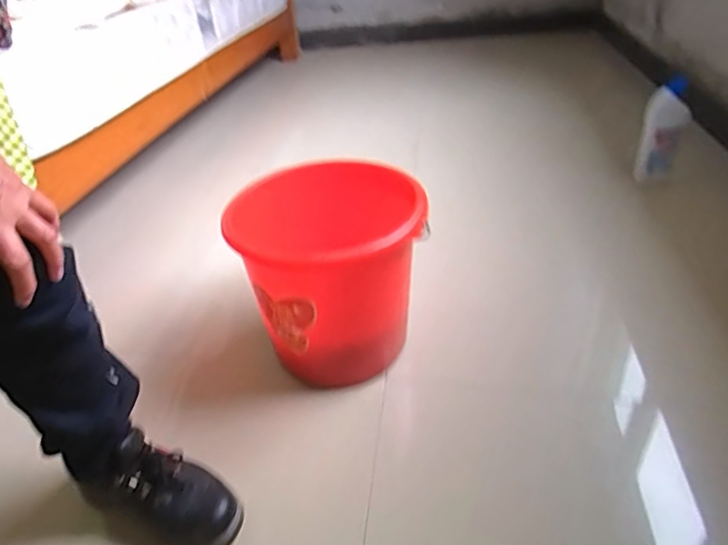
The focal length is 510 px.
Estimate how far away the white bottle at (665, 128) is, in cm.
118.8
